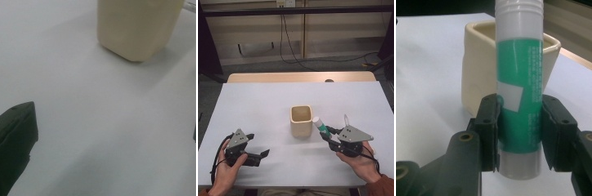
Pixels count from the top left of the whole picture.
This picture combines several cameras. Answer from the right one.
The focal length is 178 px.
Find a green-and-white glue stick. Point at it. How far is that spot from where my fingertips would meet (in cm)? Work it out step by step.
Where the fingertips would meet: at (517, 108), depth ~ 11.2 cm
Green-and-white glue stick: at (519, 94), depth ~ 8.8 cm
Ahead = object depth - fingertip depth = 8.8 - 11.2 = -2.4 cm
Right of the fingertips ~ -0.1 cm
Down from the fingertips ~ -0.8 cm
Straight-line distance = sqrt(ahead**2 + right**2 + down**2) = sqrt((-2.4)**2 + (-0.1)**2 + (-0.8)**2) = 2.5 cm
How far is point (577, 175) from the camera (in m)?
0.07
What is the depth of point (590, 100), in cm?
30.5
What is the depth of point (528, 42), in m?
0.09
